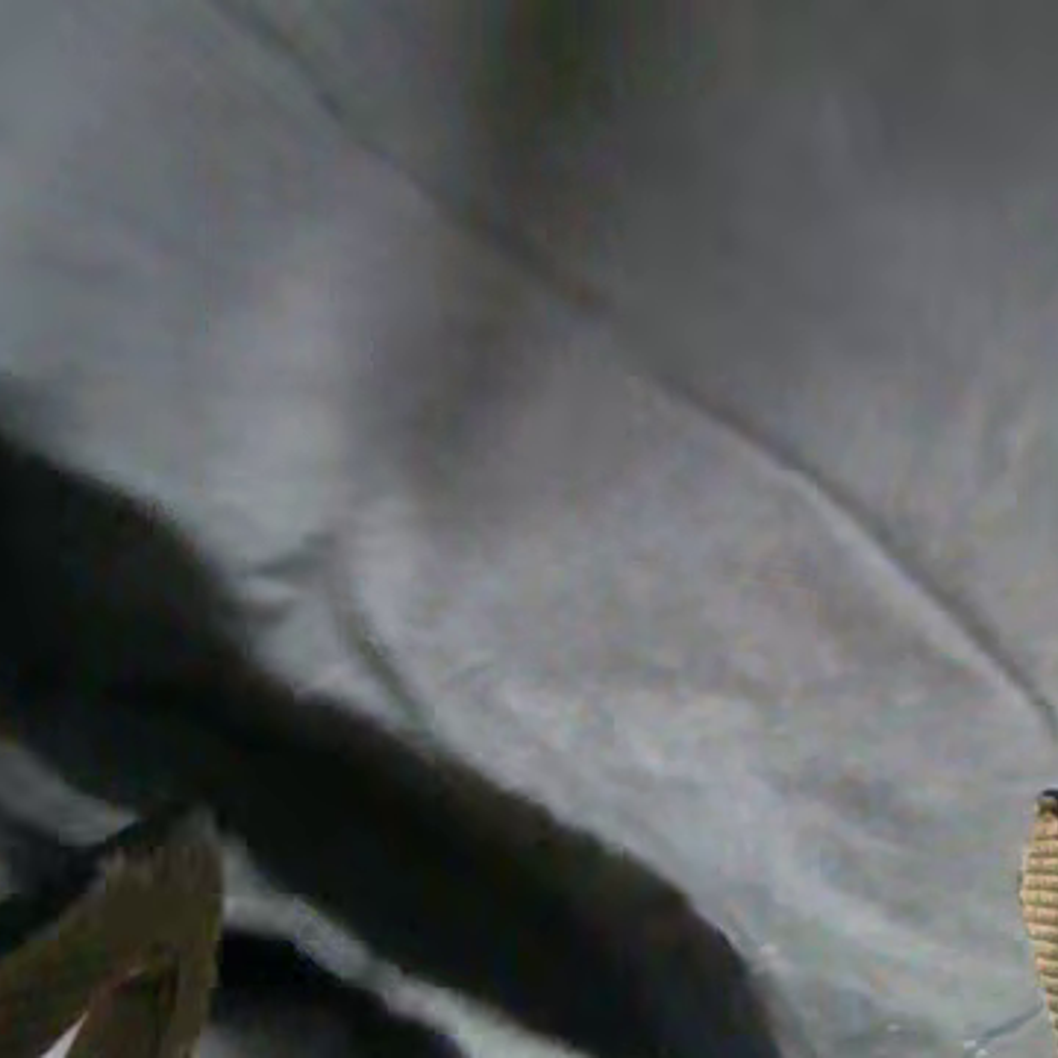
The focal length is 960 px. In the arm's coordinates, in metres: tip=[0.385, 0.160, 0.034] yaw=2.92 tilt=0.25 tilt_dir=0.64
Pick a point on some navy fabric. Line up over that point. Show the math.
Navy fabric: pixel (797, 442)
Going straight down, the gripper lands at: (669, 584)
Gap right in the picture ≈ 0.015 m
Gap up in the picture ≈ 0.025 m
Picture right, in the arm's axes = (cos(yaw), sin(yaw)) = (cos(2.92), sin(2.92)) = (-0.976, 0.220)
Picture up, in the arm's axes = (-sin(yaw), cos(yaw)) = (-0.220, -0.976)
Move = gap right × picture right + gap up × picture up = 0.015 × (-0.976, 0.220) + 0.025 × (-0.220, -0.976) = (-0.020, -0.021) m
Goal = tip + move = (0.385, 0.160) + (-0.020, -0.021) = (0.365, 0.139) m
Length of the move = √((-0.020)² + (-0.021)²) = 0.029 m
Lined up before the move (within 0.02 m)? 0.029 ≥ 0.02, so no
